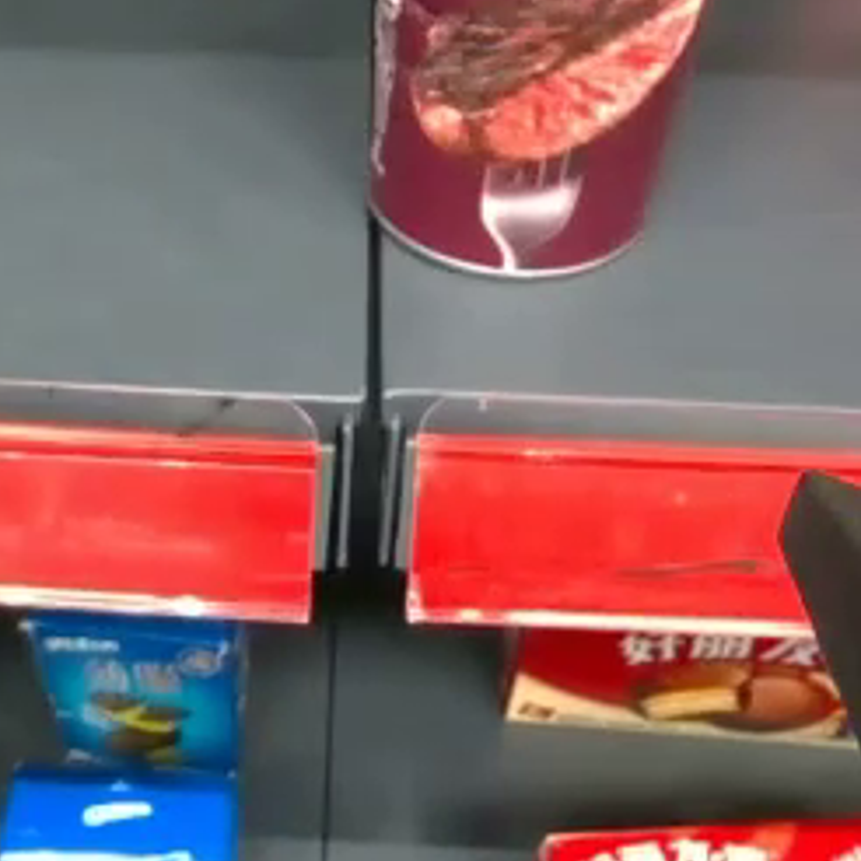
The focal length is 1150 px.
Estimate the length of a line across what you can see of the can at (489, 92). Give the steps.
True span: about 6.2 cm
Opposite edges: (376, 92), (680, 92)
Span in pixels = 680 - 376 = 304 px
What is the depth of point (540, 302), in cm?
25.1
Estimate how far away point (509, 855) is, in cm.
59.1
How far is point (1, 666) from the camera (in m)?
0.65
